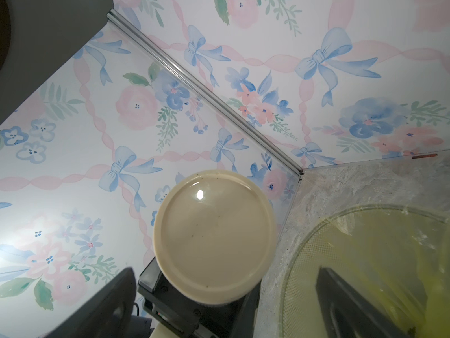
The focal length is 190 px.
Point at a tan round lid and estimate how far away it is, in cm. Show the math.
Pixel: (215, 225)
Endpoints: (164, 199), (265, 272)
Span in pixels = √((265 − 164)² + (272 − 199)²) = 125 px
Actual span ≈ 7.3 cm
Depth = focal length × actual span ÷ span in pixels = 190 × 7.3 ÷ 125 = 11.1 cm
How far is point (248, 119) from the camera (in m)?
0.80
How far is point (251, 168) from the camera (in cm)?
83.7
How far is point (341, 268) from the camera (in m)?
0.33
